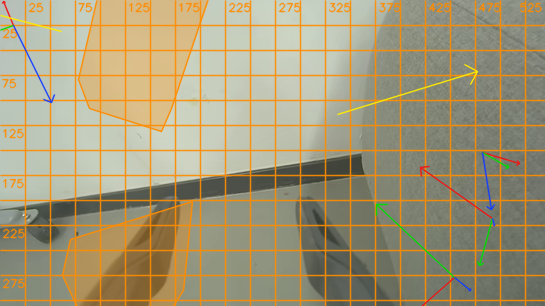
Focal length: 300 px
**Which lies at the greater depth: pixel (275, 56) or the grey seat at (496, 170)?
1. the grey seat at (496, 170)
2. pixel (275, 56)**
2

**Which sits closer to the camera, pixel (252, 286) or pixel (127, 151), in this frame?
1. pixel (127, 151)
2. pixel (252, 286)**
2

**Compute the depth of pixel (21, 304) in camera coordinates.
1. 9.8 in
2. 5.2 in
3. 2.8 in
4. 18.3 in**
4

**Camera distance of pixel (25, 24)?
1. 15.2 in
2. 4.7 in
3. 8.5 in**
1

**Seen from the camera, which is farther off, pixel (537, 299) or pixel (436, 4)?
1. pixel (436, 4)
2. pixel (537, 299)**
1

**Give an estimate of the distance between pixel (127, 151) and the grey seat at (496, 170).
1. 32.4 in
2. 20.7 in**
2

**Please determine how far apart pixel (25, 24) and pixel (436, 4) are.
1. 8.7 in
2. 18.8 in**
2

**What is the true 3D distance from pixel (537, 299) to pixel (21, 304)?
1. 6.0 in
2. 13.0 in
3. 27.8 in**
3

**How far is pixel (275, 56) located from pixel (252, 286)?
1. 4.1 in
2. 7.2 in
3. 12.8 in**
3

